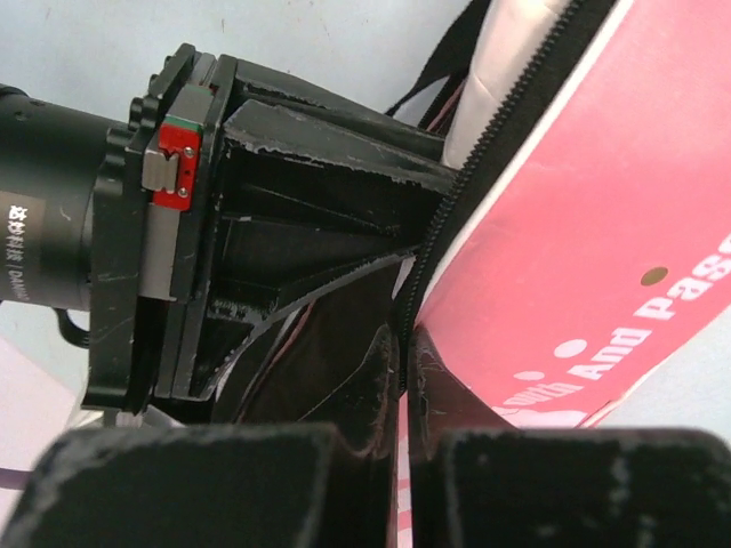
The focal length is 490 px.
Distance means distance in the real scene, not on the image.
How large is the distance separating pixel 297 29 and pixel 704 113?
0.586 ft

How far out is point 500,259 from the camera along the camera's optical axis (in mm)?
144

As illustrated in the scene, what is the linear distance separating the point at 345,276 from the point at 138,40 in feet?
0.688

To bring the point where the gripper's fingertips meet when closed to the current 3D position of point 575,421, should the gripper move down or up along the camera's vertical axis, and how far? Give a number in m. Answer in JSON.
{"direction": "down", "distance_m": 0.045}

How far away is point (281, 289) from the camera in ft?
0.519

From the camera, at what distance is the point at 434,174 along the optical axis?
0.455 ft

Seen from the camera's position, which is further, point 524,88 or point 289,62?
point 289,62

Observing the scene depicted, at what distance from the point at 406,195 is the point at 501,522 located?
119mm

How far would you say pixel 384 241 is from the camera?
0.151m

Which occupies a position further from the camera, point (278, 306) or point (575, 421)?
point (575, 421)

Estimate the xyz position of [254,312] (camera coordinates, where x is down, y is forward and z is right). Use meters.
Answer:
(0.012, 0.153, -0.033)

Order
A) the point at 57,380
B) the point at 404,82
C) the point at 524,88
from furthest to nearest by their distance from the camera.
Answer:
the point at 57,380 → the point at 404,82 → the point at 524,88

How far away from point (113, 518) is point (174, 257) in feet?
0.329

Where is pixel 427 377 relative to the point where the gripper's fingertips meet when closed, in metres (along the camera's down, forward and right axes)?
(0.003, -0.050, 0.000)

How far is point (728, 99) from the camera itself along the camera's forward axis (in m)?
0.123

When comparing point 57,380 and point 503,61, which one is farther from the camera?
point 57,380

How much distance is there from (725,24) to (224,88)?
12.7 centimetres

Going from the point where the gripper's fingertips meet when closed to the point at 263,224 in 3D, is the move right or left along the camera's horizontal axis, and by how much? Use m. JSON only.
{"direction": "left", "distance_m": 0.041}

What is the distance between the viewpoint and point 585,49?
99mm

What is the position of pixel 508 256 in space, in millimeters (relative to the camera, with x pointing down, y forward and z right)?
(-5, 144, 43)

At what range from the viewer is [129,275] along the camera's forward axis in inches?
4.90

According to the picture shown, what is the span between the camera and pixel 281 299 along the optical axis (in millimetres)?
156

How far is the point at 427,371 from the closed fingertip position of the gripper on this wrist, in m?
0.046

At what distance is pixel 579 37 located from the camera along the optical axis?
99 mm

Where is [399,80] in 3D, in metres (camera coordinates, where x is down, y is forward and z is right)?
(-0.089, 0.225, 0.016)

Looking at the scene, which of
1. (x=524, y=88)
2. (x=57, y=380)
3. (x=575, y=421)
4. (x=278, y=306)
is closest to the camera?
(x=524, y=88)
